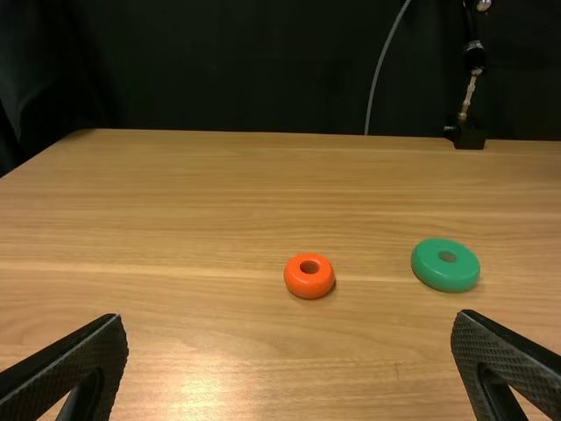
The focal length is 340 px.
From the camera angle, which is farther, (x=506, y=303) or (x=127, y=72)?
(x=127, y=72)

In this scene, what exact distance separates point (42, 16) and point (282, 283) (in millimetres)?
605

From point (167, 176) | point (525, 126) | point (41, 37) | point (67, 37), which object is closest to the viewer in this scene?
point (167, 176)

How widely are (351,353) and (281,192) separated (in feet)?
0.76

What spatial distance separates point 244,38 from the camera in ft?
2.02

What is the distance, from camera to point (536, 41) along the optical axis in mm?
612

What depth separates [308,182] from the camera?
0.46 metres

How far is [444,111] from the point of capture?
658 mm

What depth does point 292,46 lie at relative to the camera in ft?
2.03

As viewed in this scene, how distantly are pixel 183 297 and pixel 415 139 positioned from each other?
48.0 centimetres

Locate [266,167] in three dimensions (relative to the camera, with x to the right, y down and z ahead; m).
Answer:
(-0.025, -0.059, 0.494)

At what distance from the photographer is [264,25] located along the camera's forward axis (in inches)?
23.69

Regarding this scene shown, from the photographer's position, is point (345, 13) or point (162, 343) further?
point (345, 13)

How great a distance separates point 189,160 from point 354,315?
348 millimetres

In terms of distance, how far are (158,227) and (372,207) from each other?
0.25 meters

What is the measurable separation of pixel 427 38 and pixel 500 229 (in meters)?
0.39

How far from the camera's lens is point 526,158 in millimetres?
533

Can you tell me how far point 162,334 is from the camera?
259mm

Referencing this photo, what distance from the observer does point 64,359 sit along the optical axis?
0.06 meters

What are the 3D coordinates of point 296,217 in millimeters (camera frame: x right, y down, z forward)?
(15, 9, 392)

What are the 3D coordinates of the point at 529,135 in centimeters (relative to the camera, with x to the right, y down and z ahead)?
(50.7, -15.1, 69.8)

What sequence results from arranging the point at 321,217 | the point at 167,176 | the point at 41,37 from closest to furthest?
the point at 321,217, the point at 167,176, the point at 41,37

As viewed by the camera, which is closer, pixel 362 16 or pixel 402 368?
pixel 402 368
